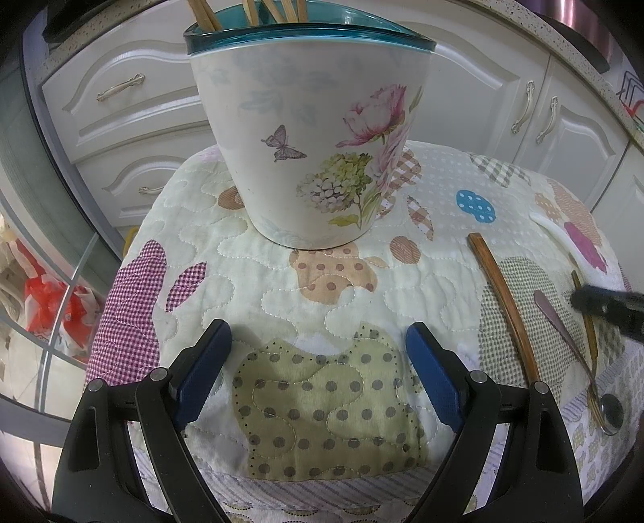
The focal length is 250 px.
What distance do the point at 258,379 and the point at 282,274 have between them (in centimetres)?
5.7

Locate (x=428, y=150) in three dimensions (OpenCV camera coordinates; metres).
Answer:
(0.117, -0.119, 0.223)

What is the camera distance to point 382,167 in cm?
10.5

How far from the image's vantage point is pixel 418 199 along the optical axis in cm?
17.6

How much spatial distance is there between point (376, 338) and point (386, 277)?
1.44 inches

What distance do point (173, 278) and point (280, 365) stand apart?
0.272ft

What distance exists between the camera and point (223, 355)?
0.099 meters

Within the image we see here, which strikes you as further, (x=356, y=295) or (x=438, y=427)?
(x=356, y=295)

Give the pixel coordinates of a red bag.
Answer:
(52,305)

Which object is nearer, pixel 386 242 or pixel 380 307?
pixel 380 307

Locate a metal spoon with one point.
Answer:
[564, 329]

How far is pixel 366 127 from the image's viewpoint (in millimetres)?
81

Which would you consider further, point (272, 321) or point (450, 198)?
point (450, 198)

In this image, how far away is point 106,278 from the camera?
0.506 m

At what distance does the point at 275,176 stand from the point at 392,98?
5.7cm

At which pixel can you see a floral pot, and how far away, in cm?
(310,133), 7.9 cm

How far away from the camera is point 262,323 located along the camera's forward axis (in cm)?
11.7

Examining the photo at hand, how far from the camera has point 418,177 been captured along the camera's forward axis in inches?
7.62

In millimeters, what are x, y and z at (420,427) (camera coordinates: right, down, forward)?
(45, 73, 85)

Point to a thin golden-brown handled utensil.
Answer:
[591,341]

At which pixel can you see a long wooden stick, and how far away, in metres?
[502,302], 0.119 metres

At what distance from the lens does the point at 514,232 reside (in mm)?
161

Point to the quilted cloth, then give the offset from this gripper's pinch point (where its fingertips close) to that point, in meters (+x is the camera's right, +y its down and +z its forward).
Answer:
[322,290], offset (0.003, -0.021, -0.002)
